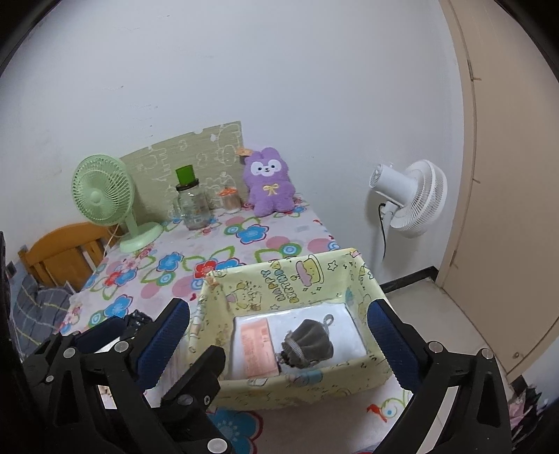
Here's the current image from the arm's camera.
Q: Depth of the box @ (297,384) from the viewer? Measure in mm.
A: 140 mm
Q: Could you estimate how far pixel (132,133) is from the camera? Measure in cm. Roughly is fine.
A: 55 cm
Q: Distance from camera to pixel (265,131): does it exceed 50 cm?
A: yes
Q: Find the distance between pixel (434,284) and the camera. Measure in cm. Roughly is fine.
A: 115 cm
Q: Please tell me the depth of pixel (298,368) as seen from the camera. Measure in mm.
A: 224 mm
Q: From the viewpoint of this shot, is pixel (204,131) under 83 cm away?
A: yes
